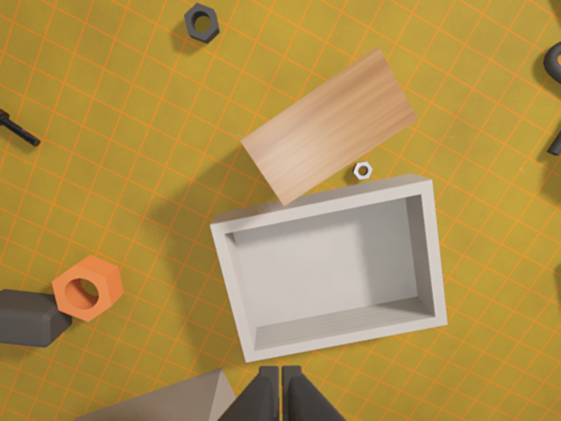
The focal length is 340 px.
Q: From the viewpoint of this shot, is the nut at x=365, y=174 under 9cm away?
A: no
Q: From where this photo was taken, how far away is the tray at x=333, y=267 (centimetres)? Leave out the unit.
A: 22
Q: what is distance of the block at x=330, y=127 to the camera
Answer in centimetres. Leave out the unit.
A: 15
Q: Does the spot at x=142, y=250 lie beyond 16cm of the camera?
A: yes
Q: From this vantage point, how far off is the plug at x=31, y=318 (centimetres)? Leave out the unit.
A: 20
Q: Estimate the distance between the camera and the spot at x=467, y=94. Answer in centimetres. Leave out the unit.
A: 20
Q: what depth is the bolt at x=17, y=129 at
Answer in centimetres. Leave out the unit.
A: 19
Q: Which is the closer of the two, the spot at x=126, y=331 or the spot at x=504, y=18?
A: spot at x=504, y=18
